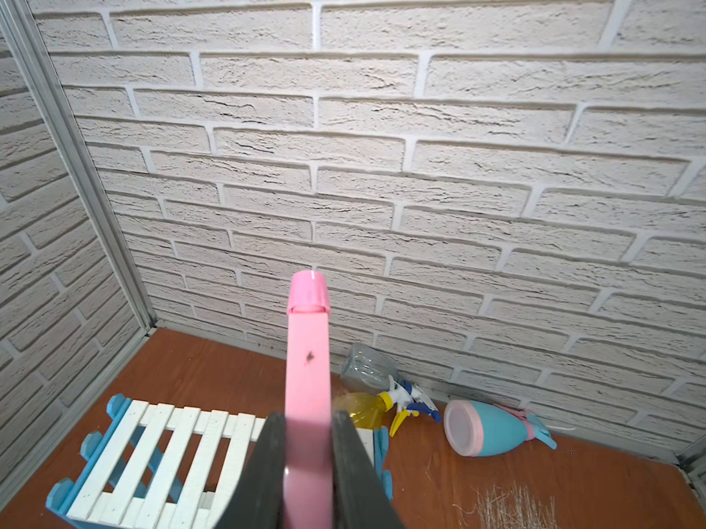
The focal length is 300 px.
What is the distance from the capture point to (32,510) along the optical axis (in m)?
0.429

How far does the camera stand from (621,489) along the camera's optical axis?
23.56 inches

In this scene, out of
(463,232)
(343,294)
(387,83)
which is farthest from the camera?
(343,294)

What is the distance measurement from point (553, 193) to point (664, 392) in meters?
0.424

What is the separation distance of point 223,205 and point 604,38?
1.793 feet

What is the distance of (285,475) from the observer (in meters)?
0.080

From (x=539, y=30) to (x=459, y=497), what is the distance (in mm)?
640

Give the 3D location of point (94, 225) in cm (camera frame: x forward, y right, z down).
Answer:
(57.6, -56.9, -8.1)

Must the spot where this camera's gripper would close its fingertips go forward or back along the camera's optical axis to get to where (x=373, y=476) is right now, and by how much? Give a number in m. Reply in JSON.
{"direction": "back", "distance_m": 0.026}

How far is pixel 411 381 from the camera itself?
0.709m

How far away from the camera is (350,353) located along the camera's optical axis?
667mm

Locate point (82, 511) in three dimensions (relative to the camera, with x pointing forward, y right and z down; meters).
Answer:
(0.235, -0.241, 0.206)

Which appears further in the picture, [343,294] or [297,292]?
[343,294]

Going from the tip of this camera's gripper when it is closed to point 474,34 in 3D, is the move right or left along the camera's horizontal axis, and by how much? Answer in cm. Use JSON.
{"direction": "right", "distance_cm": 14.6}

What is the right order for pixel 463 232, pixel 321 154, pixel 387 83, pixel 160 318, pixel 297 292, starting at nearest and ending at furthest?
pixel 297 292
pixel 387 83
pixel 321 154
pixel 463 232
pixel 160 318

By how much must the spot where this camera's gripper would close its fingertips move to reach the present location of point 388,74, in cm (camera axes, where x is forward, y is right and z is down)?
(28.8, 5.5, -27.4)

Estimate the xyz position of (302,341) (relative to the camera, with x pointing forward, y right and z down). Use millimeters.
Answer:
(103, -18, 25)

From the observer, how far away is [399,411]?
2.013ft

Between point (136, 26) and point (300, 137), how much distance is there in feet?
0.913

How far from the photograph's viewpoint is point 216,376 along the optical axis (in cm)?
65.2

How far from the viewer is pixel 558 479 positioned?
595 millimetres

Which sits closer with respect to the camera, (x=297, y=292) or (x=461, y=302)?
(x=297, y=292)

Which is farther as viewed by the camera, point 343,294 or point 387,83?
point 343,294

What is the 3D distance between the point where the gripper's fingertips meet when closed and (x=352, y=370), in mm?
554

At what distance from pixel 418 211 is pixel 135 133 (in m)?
0.509

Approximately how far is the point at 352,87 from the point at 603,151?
314 millimetres

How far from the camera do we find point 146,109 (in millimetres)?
451
